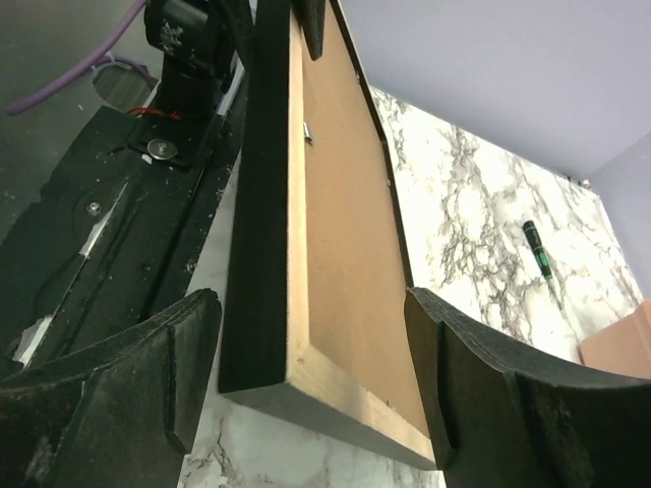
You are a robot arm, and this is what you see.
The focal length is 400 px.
What's the depth of the surface at (204, 32) in this frame?
373 mm.
Quick one: the surface at (291, 203) or the surface at (215, 436), which is farther out from the camera?
The surface at (215, 436).
what is distance of the surface at (487, 193) to the camera
655 mm.
depth from camera for the surface at (573, 348)
537 mm.
